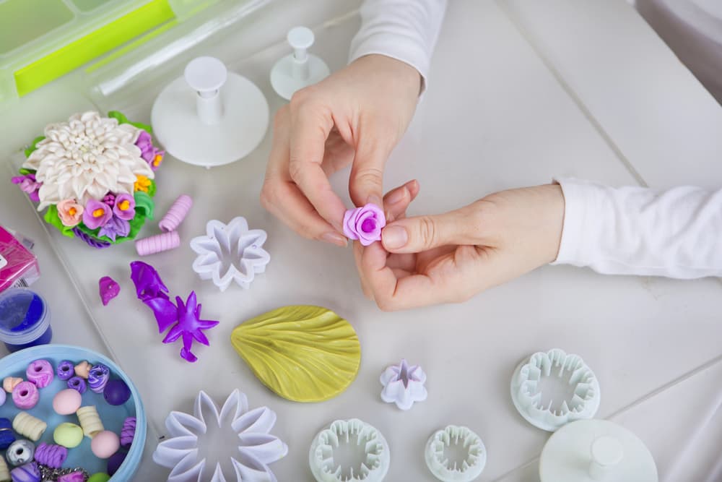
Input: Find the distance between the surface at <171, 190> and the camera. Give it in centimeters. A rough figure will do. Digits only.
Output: 81
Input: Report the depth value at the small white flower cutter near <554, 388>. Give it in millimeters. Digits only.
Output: 743
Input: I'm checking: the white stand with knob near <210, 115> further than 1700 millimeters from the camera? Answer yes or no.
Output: no
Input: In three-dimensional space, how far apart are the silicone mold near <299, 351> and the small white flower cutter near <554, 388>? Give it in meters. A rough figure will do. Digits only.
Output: 0.18
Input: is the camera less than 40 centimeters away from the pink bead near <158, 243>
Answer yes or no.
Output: no
